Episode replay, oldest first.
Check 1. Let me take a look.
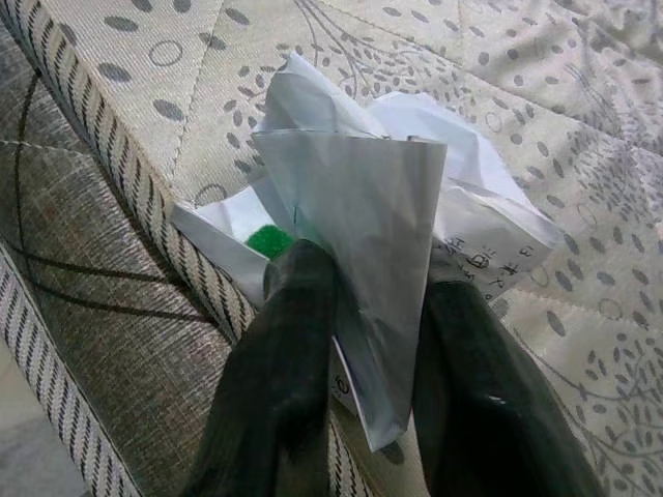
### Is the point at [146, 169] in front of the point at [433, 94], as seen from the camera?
yes

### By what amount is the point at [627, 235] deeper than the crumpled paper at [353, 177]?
71 mm

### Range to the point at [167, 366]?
91 mm

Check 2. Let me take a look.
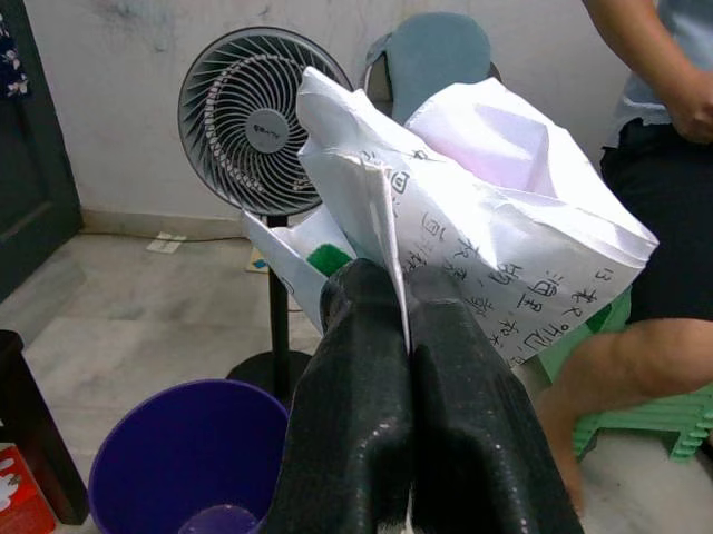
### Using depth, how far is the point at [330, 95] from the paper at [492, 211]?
43 mm

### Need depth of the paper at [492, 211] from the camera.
91 mm

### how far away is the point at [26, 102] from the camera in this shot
1234 mm

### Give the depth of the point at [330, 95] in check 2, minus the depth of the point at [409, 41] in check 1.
-66 mm

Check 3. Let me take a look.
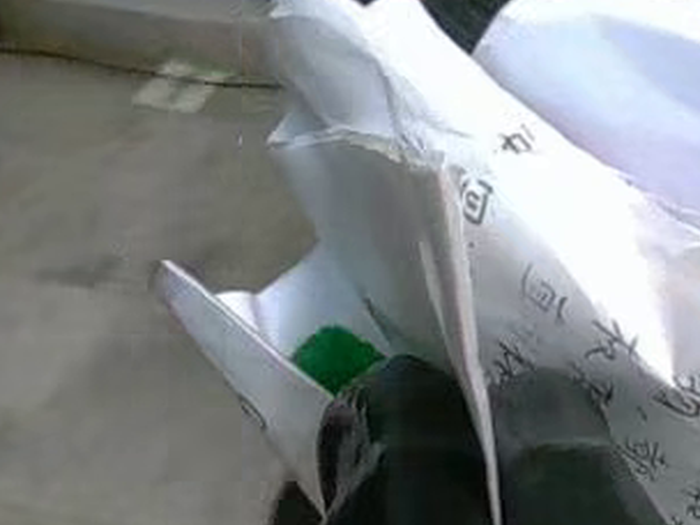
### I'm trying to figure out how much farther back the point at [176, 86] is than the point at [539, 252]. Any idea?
1205 mm

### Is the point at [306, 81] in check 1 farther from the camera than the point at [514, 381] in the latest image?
yes

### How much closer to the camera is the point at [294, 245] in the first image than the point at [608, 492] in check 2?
795 mm

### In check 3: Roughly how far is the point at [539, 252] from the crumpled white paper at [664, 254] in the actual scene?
13 mm

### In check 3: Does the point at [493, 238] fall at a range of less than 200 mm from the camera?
yes

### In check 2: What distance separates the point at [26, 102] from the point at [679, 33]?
1509 mm

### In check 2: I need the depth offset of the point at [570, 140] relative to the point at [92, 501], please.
-447 mm

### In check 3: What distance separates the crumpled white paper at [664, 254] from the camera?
90 mm

